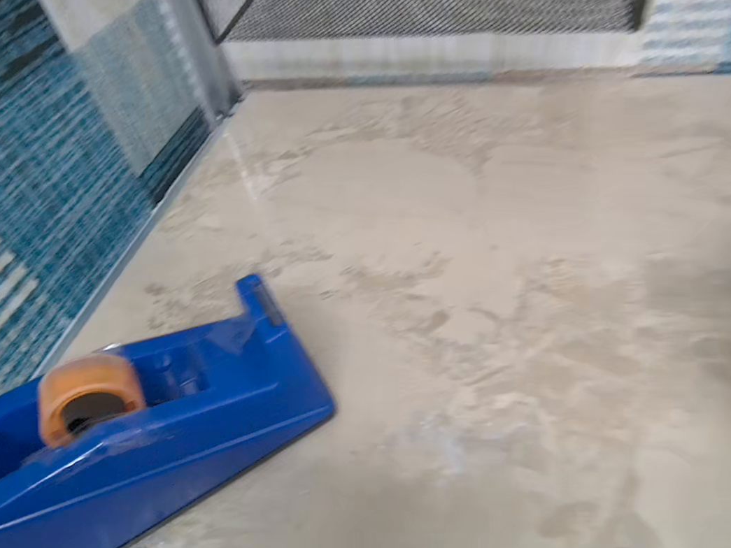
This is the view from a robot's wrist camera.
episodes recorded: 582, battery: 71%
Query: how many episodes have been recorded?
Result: 582 episodes
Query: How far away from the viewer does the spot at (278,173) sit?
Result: roughly 413 mm
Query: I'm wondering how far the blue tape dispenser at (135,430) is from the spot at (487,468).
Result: roughly 156 mm
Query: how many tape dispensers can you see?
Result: there's just one tape dispenser.
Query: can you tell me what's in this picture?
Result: a blue tape dispenser with an orange-looking roll sits on a beige, marbled surface, with blue and white patterned panels and a dark mesh area behind it.
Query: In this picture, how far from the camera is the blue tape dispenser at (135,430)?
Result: roughly 188 mm
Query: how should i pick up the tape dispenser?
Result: grip it firmly by the sides of its body and keep clear of the cutting edge at the front.
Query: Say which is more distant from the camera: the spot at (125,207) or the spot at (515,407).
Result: the spot at (125,207)
